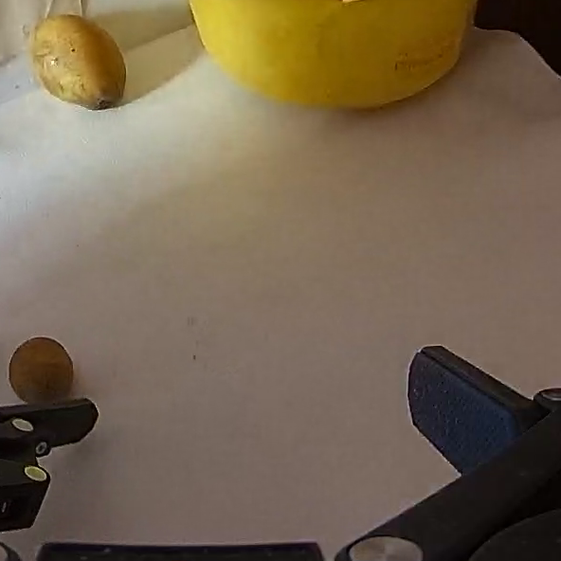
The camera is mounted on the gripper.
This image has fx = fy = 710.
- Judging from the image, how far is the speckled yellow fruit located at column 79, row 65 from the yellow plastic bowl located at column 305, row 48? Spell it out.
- six inches
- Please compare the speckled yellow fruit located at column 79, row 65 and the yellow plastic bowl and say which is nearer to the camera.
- the yellow plastic bowl
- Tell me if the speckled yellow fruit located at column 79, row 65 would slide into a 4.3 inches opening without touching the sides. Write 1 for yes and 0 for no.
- 1
